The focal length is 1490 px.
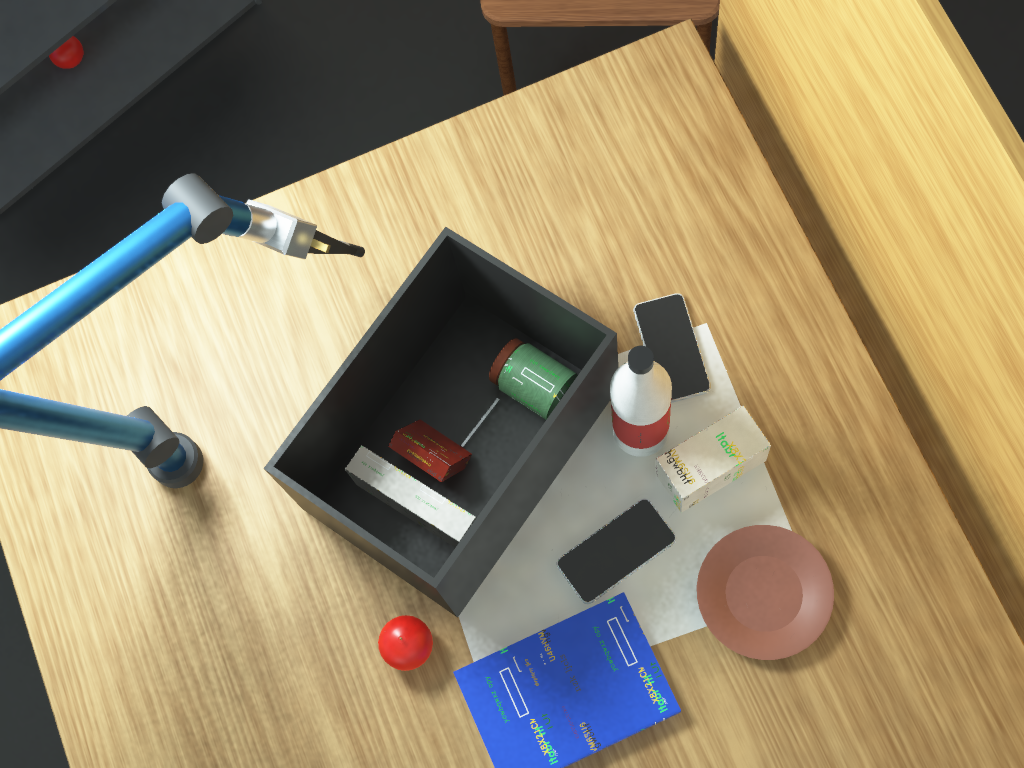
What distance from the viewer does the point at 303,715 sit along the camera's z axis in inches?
76.18

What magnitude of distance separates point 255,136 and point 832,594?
1809mm

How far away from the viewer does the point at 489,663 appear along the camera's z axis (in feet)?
6.28

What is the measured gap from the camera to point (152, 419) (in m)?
1.92

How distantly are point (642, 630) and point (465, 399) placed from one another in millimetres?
397

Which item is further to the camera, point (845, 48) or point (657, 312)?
point (657, 312)

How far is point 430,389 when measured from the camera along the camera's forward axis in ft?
6.74

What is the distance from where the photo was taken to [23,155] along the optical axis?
322.7cm

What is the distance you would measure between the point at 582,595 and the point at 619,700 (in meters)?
0.14

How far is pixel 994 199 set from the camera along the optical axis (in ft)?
5.07

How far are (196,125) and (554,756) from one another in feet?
6.09

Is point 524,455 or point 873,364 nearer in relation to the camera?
point 524,455

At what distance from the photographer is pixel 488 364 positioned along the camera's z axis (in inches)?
81.00

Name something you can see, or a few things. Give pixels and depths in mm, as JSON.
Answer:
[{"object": "phone", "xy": [673, 344], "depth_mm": 2038}, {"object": "box", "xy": [409, 496], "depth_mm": 1920}]

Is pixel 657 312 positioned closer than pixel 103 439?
No

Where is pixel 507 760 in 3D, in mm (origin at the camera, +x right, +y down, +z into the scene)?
(-6, 473, 1875)

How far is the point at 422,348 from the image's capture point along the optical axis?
2.05 metres

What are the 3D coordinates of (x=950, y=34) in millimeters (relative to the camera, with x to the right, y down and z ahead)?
(445, -355, 1517)
